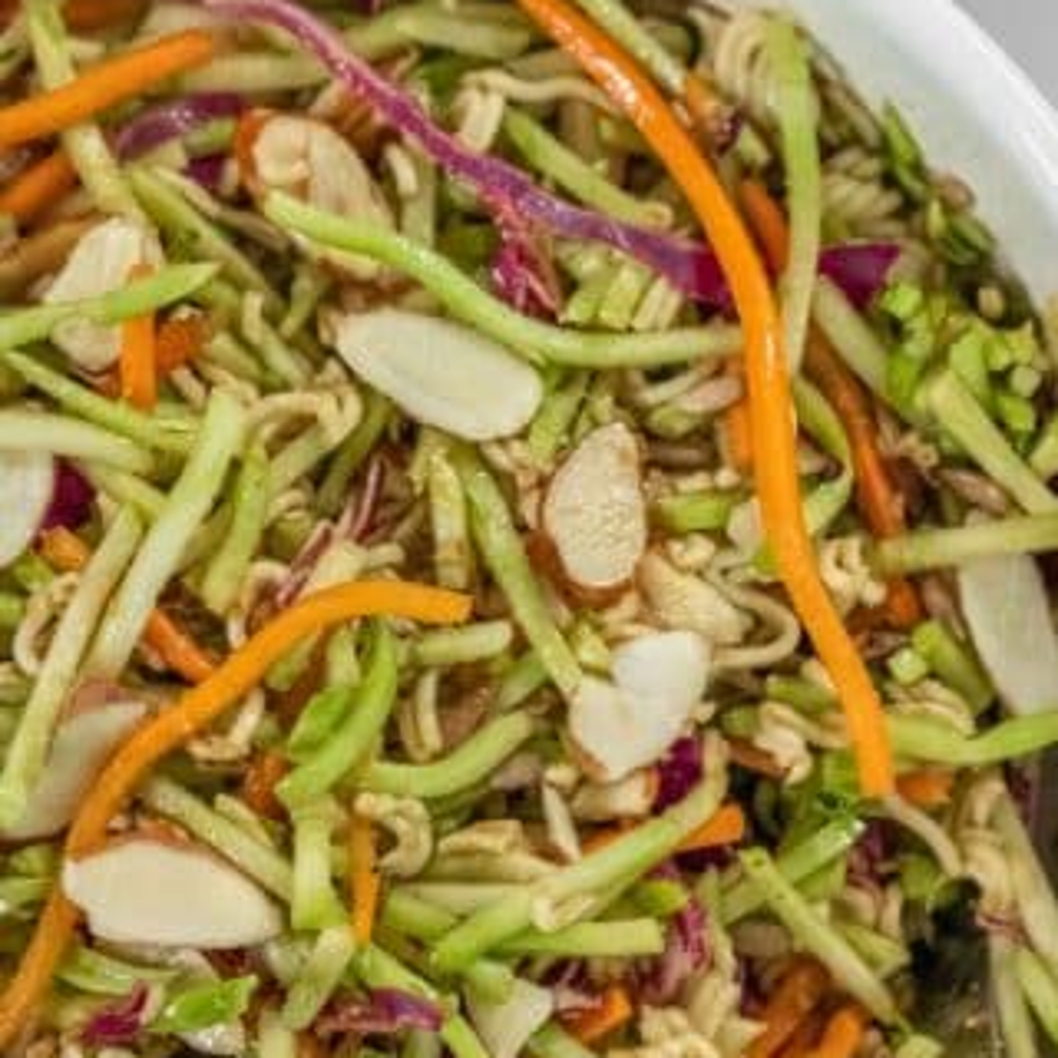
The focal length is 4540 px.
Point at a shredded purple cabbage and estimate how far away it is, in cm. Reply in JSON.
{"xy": [467, 160], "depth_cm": 43.2}
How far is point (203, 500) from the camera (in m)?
0.425
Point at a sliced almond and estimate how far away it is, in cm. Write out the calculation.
Pixel: (170, 897)
Endpoints: (64, 874), (279, 920)
Apparent size = sqrt((279 - 64)^2 + (920 - 874)^2) = 220 px
True size ≈ 2.1 cm
Distance from the camera = focal length * true size / apparent size = 4540 * 2.1 / 220 = 43.3 cm
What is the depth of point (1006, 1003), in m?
0.445
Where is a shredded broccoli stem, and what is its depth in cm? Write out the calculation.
Pixel: (494, 309)
Endpoints: (266, 213), (732, 355)
Apparent size = sqrt((732 - 266)^2 + (355 - 213)^2) = 487 px
True size ≈ 4.6 cm
Distance from the camera = focal length * true size / apparent size = 4540 * 4.6 / 487 = 42.9 cm
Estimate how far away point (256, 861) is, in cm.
42.8
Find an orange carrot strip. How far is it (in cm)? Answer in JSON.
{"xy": [755, 365], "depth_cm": 42.7}
